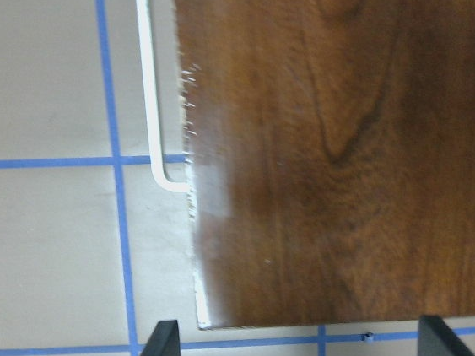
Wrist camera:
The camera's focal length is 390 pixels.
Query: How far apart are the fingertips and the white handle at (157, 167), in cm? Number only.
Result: 19.7
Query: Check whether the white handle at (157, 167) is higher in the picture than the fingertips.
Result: yes
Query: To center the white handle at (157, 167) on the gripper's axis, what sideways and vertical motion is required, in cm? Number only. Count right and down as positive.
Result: [-10.1, -5.5]
